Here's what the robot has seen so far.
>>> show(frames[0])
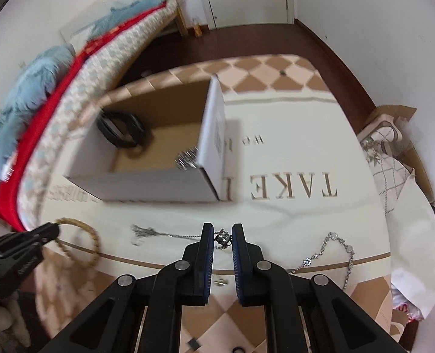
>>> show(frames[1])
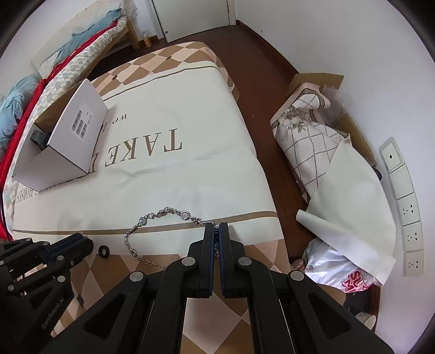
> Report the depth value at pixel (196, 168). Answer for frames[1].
15.0 cm
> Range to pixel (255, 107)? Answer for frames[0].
24.8 cm
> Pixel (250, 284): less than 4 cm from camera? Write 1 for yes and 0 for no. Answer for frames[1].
0
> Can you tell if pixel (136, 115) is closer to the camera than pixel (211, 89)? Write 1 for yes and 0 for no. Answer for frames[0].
0
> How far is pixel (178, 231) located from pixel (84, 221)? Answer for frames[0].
15.9 cm
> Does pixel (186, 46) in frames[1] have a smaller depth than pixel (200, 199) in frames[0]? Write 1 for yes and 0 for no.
0
